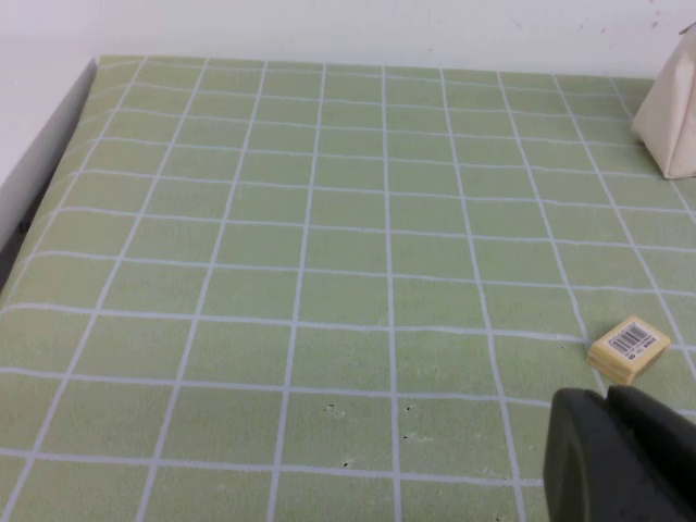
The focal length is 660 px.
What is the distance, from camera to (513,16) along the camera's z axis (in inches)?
21.15

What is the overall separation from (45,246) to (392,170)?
0.212 metres

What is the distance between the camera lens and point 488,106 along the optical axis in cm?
50.9

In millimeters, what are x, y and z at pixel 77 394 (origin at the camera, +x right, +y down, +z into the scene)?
(-113, 50, 282)

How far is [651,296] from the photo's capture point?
13.95 inches

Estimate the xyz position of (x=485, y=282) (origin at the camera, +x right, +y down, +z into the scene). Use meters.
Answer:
(0.075, 0.003, 0.351)

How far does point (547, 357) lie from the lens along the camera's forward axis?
31.5 centimetres

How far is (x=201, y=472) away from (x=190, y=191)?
19.3cm

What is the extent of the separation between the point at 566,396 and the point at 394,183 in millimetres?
322

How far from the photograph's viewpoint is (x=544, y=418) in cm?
29.0

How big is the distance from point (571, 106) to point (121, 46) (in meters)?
0.367

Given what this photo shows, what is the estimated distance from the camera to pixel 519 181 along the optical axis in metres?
0.431

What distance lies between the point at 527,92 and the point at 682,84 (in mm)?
134

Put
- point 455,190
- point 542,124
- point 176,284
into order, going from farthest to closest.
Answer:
point 542,124 → point 455,190 → point 176,284

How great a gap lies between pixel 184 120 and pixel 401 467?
303 millimetres

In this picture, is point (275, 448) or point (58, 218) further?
point (58, 218)

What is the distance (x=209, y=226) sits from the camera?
37.5 centimetres

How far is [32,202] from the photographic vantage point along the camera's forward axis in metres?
0.432

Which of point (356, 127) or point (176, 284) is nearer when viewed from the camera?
point (176, 284)

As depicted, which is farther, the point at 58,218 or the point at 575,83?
the point at 575,83

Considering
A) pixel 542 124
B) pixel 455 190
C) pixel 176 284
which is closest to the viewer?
pixel 176 284

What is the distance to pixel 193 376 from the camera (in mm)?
293

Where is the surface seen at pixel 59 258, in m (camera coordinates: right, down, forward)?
(-0.148, -0.009, 0.345)
